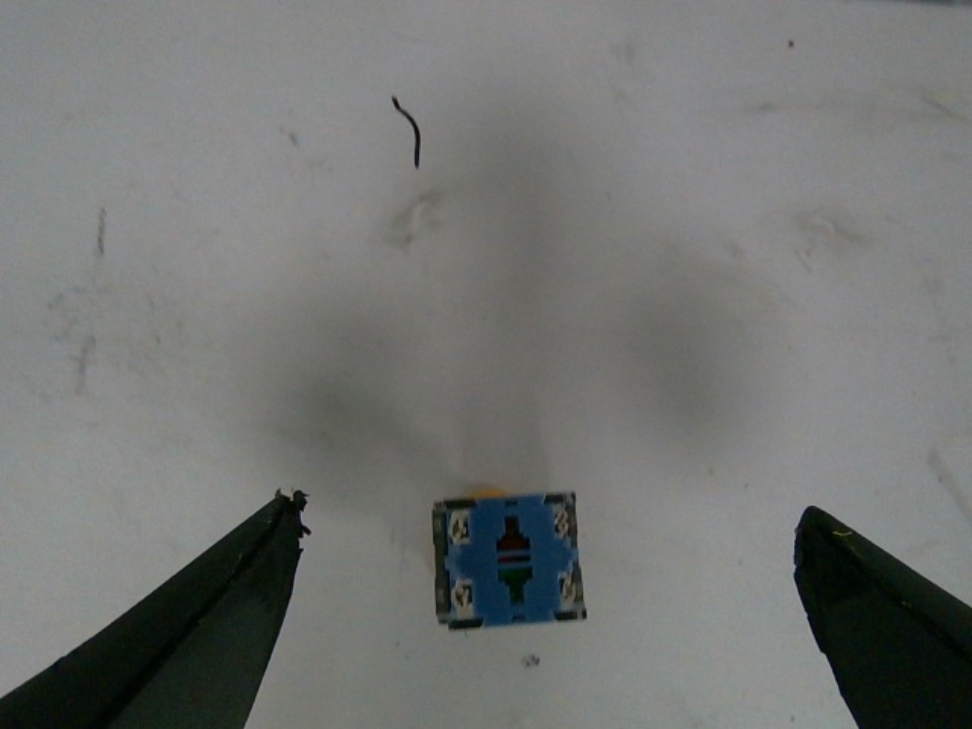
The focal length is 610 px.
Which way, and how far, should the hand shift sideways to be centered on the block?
0.4 cm to the left
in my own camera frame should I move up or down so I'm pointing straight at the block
down
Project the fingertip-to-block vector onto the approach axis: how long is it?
2.1 cm
